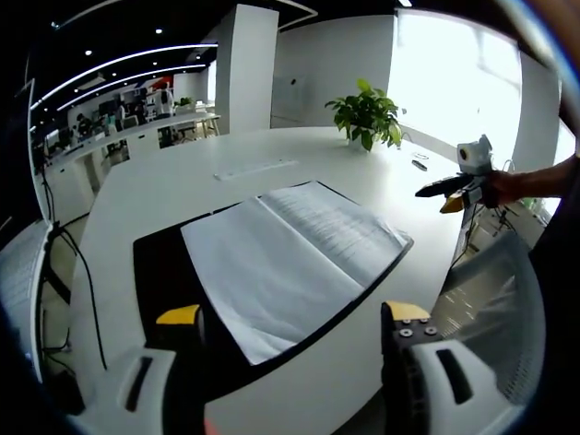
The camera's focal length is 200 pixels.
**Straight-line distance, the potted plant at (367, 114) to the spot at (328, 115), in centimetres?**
about 224.4 centimetres

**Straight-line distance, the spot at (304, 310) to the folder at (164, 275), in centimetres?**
about 21.9 centimetres

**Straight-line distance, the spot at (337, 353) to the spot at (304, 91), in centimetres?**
about 346.3 centimetres

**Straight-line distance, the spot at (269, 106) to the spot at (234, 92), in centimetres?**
about 67.6 centimetres

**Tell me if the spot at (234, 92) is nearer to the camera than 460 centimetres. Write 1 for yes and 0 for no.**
1

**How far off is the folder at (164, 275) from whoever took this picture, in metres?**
about 0.251 metres

